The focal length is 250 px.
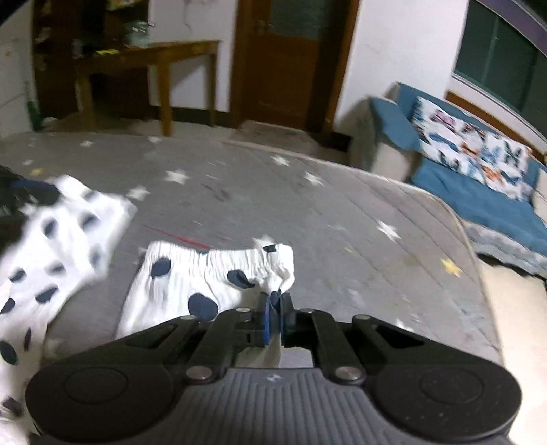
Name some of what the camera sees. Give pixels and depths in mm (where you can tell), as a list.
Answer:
- brown door (291, 58): 1692 mm
- wooden table (147, 58): 1002 mm
- dotted cloth (62, 226)

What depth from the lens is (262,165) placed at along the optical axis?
309mm

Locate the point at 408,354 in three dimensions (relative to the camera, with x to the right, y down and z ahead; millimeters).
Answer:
(39, 34, 60)

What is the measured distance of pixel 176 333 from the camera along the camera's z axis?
0.241 feet

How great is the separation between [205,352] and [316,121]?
88.58 inches

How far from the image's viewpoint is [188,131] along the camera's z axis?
1.92 metres

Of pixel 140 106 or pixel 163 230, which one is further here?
pixel 140 106

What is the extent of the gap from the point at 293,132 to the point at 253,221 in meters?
2.03

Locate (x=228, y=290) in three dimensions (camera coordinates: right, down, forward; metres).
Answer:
(-0.029, 0.034, 0.159)

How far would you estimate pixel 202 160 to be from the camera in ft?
0.99

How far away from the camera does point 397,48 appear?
1.26 m

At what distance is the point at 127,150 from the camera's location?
0.31m

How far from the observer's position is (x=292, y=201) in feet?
0.86

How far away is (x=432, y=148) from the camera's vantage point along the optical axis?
1.29 metres

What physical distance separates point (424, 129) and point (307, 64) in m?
1.05

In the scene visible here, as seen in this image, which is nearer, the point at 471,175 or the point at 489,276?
the point at 489,276

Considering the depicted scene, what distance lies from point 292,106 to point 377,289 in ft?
6.98

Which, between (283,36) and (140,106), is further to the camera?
(140,106)
